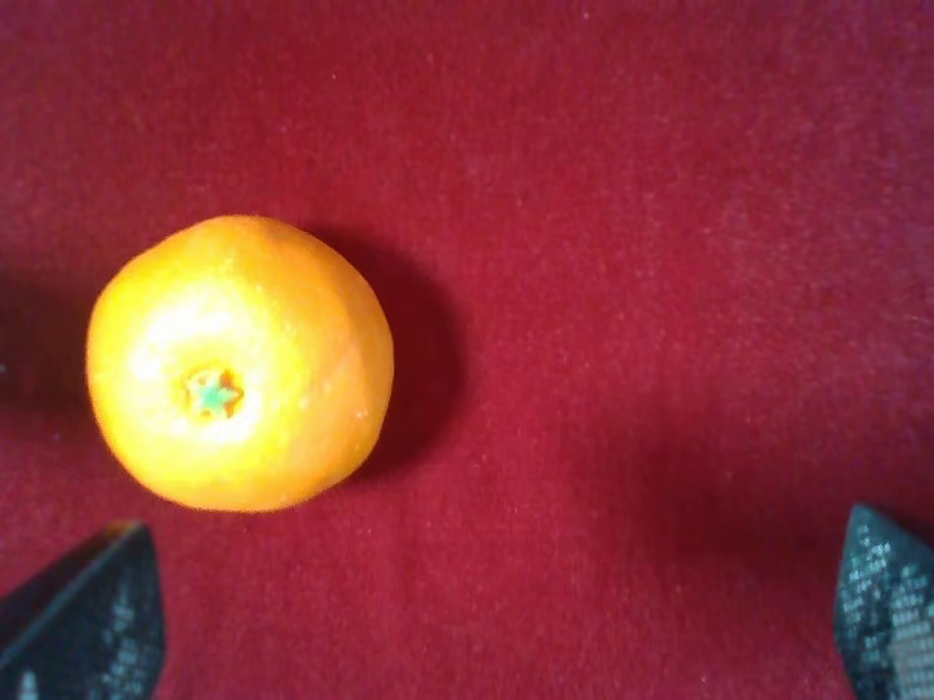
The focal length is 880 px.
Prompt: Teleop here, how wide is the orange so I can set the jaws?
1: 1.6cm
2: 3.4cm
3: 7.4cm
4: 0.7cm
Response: 3: 7.4cm

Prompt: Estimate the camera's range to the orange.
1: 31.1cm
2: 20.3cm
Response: 2: 20.3cm

